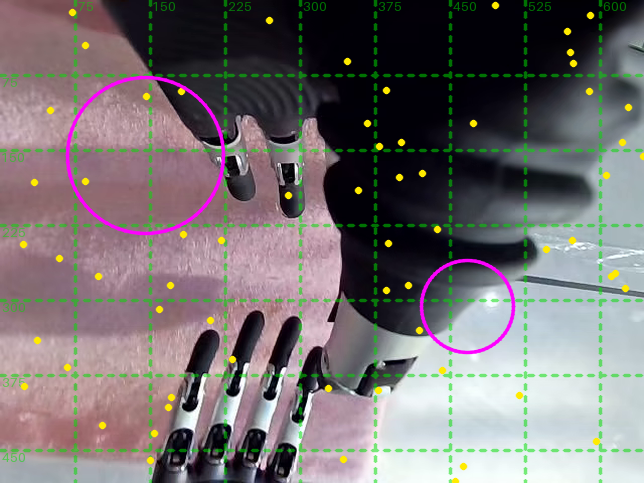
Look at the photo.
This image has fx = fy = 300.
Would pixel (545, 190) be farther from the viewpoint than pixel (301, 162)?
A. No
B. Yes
A
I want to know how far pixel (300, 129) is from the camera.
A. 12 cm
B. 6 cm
A
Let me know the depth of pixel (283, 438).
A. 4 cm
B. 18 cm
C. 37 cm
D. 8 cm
B
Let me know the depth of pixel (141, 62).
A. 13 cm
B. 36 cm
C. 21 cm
C
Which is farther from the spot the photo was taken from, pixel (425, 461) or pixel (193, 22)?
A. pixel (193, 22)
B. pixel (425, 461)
B
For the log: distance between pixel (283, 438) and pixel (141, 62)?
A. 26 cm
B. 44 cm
A
